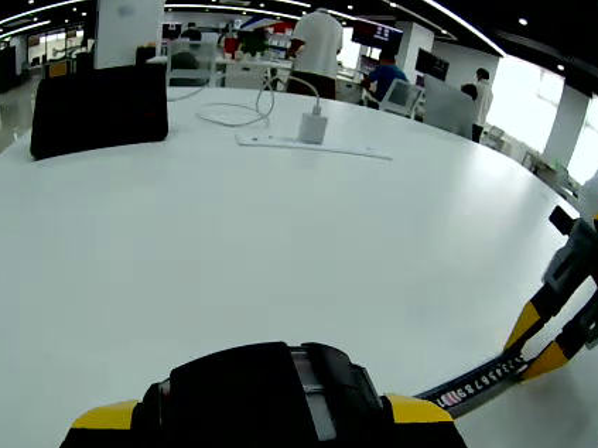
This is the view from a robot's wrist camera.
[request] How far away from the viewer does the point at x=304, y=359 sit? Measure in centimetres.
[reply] It's 7.8cm away.
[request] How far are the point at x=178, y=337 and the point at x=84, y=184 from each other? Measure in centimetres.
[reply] Best guess: 24.5cm.
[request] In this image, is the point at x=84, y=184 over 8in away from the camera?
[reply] yes
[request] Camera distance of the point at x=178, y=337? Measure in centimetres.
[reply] The point at x=178, y=337 sits about 16.4cm away.
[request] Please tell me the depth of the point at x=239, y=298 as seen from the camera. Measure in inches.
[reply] Looks like 7.9in.
